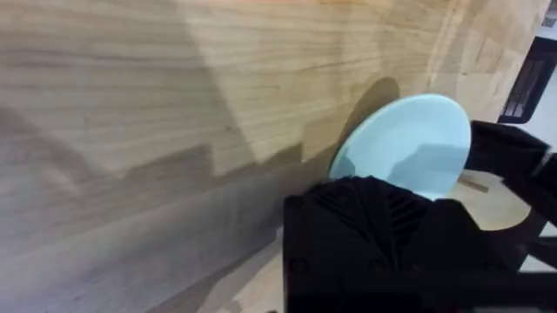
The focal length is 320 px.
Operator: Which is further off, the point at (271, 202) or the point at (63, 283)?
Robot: The point at (271, 202)
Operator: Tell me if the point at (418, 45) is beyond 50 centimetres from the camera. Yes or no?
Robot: No
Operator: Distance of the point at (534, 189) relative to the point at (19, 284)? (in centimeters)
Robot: 35.3 centimetres
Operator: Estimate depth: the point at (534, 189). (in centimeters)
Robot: 27.8 centimetres
